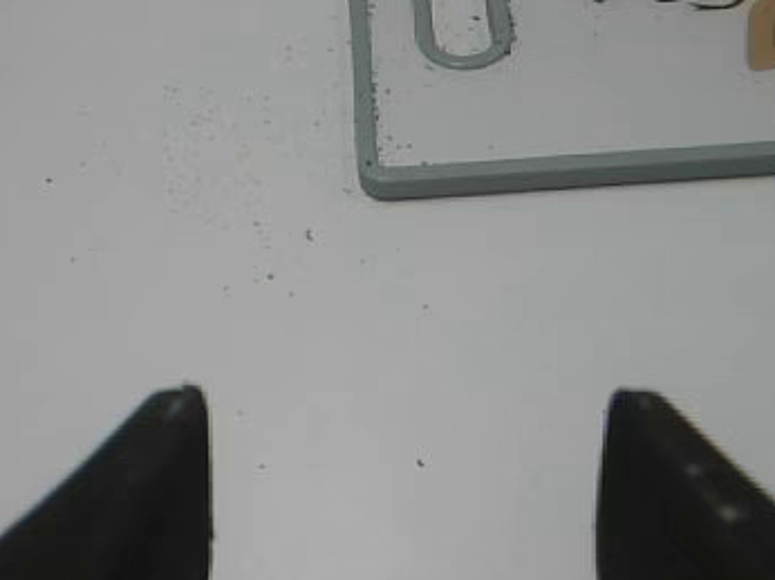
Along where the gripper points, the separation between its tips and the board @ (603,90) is 32.1 centimetres.
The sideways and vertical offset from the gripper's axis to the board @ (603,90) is 8.3 centimetres right and 4.6 centimetres down.
